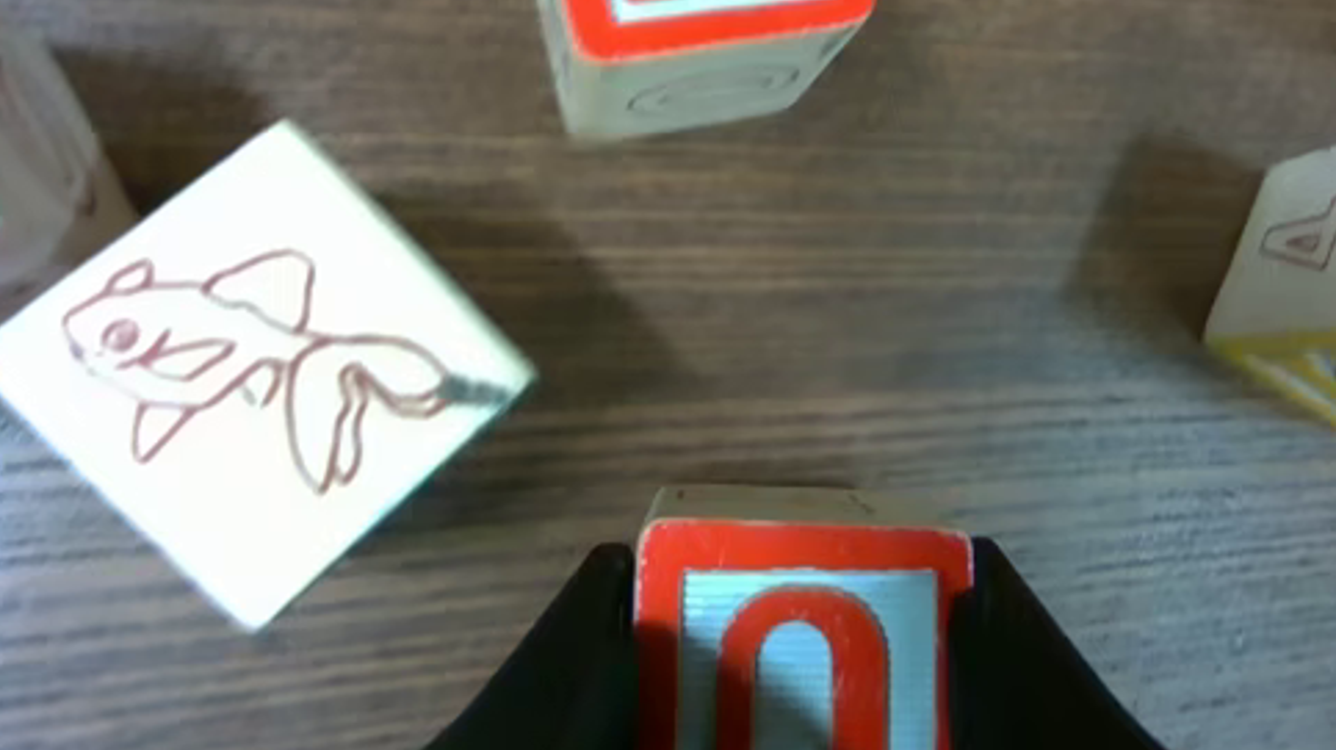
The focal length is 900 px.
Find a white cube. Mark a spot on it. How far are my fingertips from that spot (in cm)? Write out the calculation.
Where the fingertips would meet: at (791, 597), depth ≈ 9.5 cm
White cube: at (255, 369), depth ≈ 6.9 cm
Ahead = object depth - fingertip depth = 6.9 - 9.5 = -2.6 cm
Right of the fingertips ≈ -4.1 cm
Down from the fingertips ≈ -2.7 cm
Distance = √(ahead² + right² + down²) = √((-2.6)² + (-4.1)² + (-2.7)²) = 5.6 cm
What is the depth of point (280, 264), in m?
0.069
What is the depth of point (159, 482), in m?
0.068
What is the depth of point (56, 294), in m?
0.066
